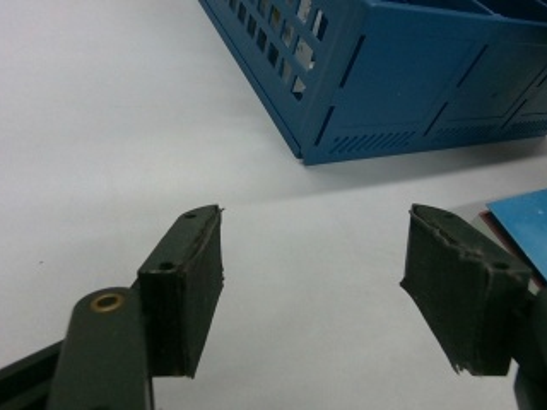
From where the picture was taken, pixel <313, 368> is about 13.9 cm away.
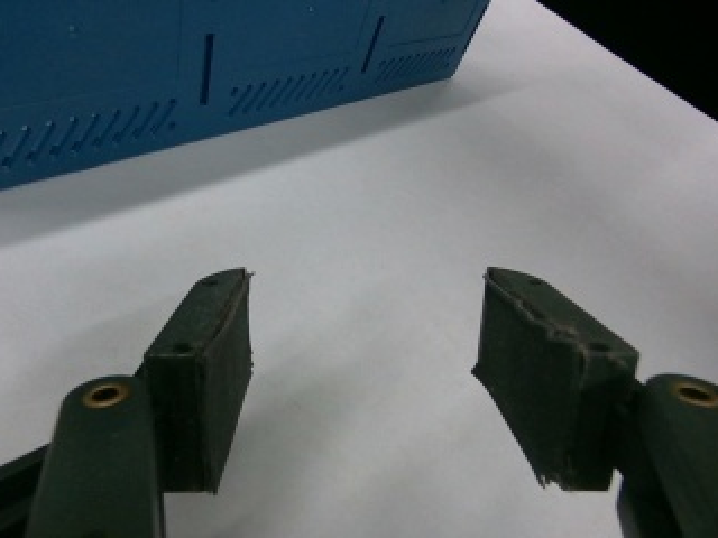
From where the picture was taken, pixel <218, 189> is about 16.7 cm away.
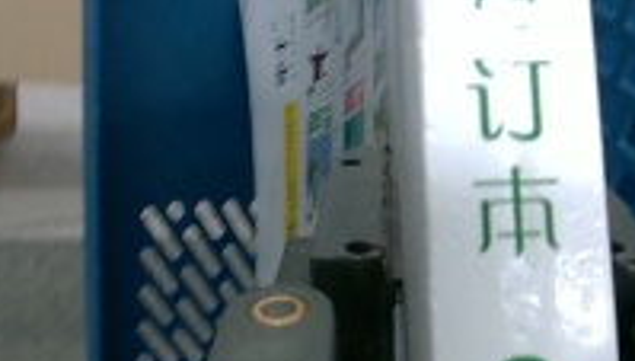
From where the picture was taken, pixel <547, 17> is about 7.1 cm away.
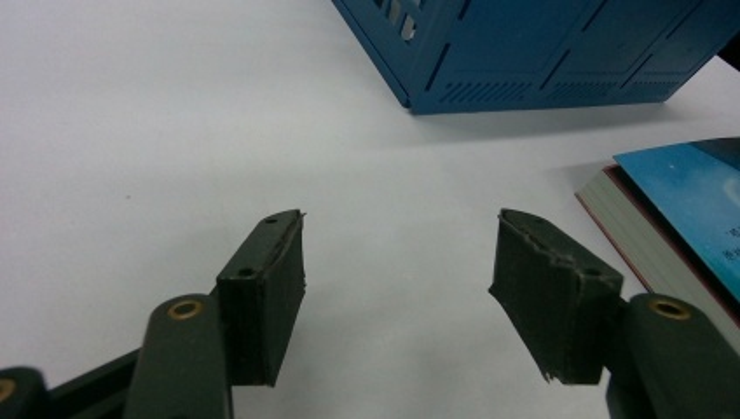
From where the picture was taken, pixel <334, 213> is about 14.6 cm away.
